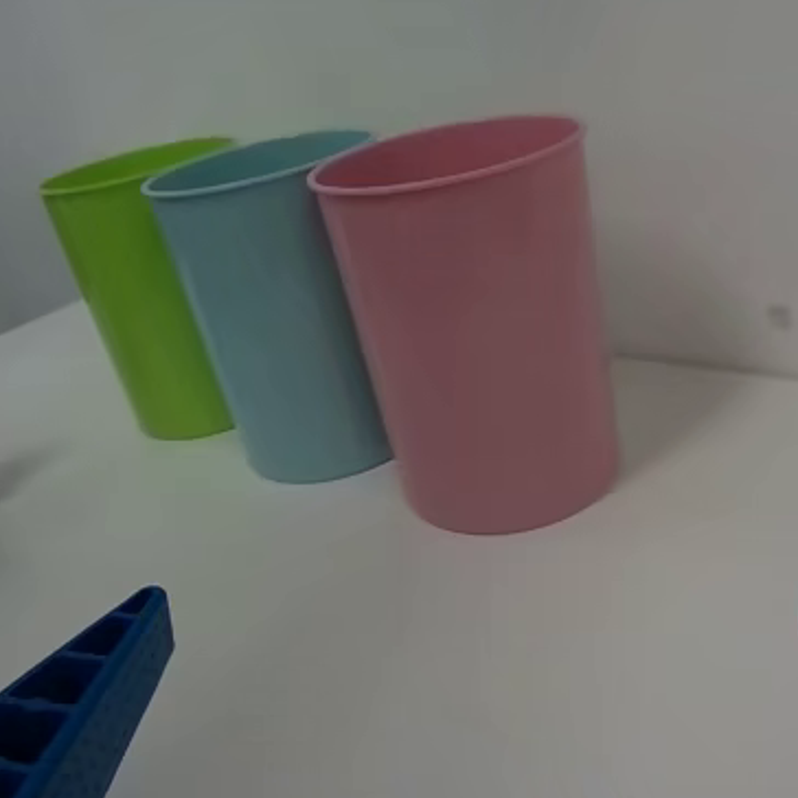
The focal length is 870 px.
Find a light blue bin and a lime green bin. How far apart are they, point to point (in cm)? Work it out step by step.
Light blue bin: pixel (272, 305), depth ~ 54.5 cm
Lime green bin: pixel (139, 283), depth ~ 64.9 cm
Difference across the image ~ 12.9 cm
Depth difference = 64.9 - 54.5 = 10.4 cm
Total distance = sqrt(difference across the image**2 + depth difference**2) = sqrt(12.9**2 + 10.4**2) = 16.6 cm
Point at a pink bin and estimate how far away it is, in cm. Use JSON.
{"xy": [481, 321], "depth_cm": 44.9}
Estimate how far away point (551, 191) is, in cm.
43.1
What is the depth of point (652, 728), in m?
0.369
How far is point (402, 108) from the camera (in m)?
0.676
